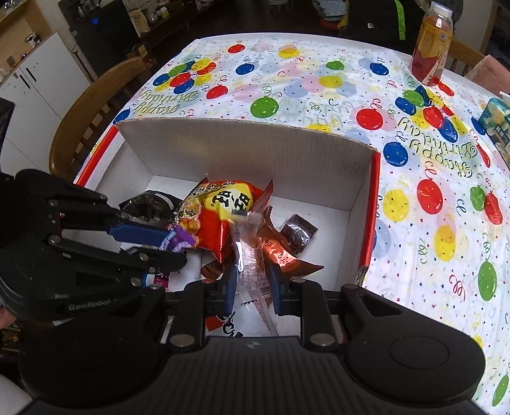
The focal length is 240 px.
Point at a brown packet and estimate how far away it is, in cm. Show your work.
Pixel: (298, 234)
Endpoints: (283, 224), (308, 243)
Apparent span = sqrt((308 - 283)^2 + (243 - 224)^2) = 31 px
Actual span: about 3.1 cm
Depth = focal length * actual span / apparent span = 240 * 3.1 / 31 = 24.0 cm
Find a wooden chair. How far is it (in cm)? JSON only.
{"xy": [83, 105], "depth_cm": 47.9}
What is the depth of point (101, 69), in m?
1.672
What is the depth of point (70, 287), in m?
0.084
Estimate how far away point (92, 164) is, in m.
0.216
